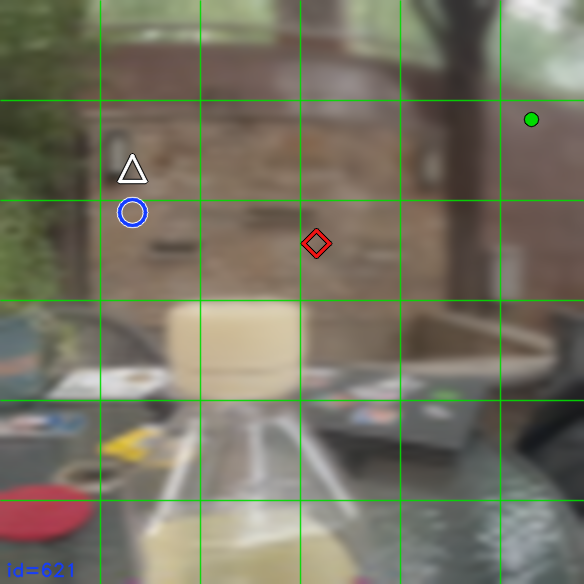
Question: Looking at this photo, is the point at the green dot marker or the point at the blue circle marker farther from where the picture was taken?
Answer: The point at the green dot marker

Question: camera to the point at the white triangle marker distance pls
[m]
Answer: 3.32 metres

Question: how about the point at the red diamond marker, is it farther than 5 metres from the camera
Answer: No

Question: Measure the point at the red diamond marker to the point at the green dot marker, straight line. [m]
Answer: 2.44 metres

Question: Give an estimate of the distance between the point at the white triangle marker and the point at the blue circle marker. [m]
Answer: 0.28 metres

